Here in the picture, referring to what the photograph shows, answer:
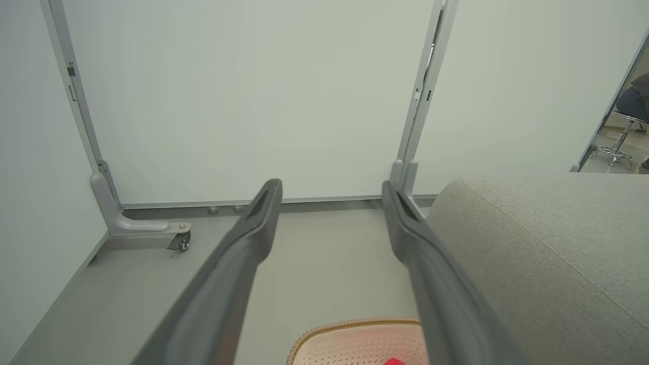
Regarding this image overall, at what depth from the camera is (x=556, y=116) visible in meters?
1.02

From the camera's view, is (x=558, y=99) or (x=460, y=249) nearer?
(x=460, y=249)

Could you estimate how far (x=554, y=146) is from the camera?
1.11 meters

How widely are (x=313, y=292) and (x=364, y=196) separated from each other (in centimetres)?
44.0

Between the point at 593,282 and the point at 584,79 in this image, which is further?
the point at 584,79

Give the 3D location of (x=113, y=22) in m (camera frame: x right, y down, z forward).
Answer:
(-0.512, -0.368, 0.574)

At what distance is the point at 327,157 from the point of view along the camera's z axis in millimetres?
883

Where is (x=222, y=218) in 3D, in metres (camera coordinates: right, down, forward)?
(-0.372, 0.164, 0.910)

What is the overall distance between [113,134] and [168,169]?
0.17 m

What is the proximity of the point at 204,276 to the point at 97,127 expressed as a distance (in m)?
0.87

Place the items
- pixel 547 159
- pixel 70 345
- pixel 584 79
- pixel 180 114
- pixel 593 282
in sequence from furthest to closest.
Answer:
pixel 547 159 → pixel 584 79 → pixel 180 114 → pixel 70 345 → pixel 593 282

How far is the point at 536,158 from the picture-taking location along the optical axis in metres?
1.11

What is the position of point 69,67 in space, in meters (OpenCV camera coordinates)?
(-0.631, -0.262, 0.578)

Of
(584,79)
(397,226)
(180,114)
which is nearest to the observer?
(397,226)

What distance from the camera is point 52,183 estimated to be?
19.34 inches

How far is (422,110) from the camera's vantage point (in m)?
0.88

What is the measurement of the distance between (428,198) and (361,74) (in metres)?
0.62

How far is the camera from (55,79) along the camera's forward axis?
0.49m

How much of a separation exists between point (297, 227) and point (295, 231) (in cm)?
2.4

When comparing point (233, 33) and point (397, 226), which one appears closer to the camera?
point (397, 226)

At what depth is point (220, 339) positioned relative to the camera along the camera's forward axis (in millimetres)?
55

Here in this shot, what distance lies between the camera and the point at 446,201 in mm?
646

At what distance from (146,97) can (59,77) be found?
0.18m
